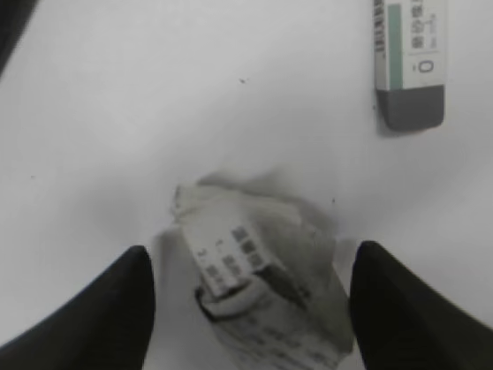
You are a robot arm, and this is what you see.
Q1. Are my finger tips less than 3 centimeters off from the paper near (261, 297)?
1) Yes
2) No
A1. 1

